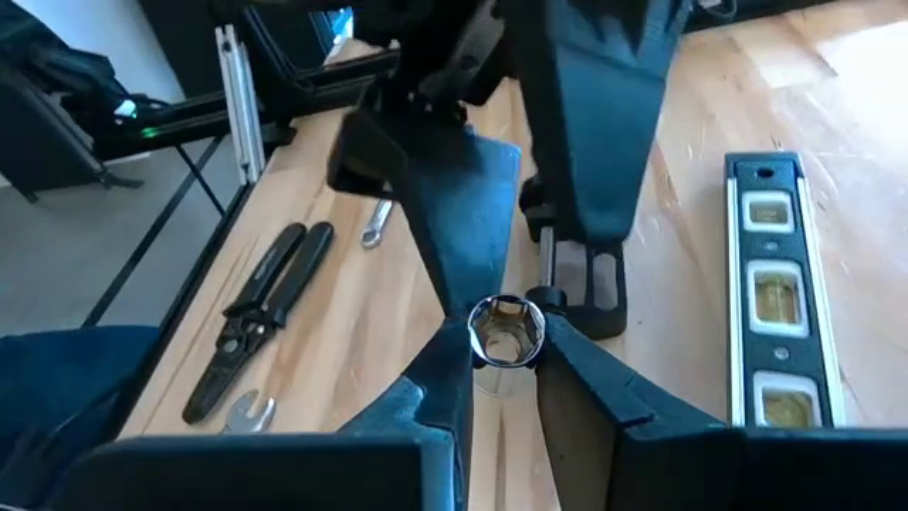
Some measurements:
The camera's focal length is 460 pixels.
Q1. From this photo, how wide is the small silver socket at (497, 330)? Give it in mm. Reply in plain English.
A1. Side to side, the width of the small silver socket at (497, 330) is about 16 mm.

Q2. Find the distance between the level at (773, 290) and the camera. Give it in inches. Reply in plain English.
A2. The level at (773, 290) lies at roughly 8.8 in from the camera.

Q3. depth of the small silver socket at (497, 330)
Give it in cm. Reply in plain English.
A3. The estimated depth of the small silver socket at (497, 330) from the camera is 9.9 cm.

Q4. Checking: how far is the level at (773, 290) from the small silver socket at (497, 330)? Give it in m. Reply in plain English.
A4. A string stretched from the level at (773, 290) to the small silver socket at (497, 330) would measure 0.192 m.

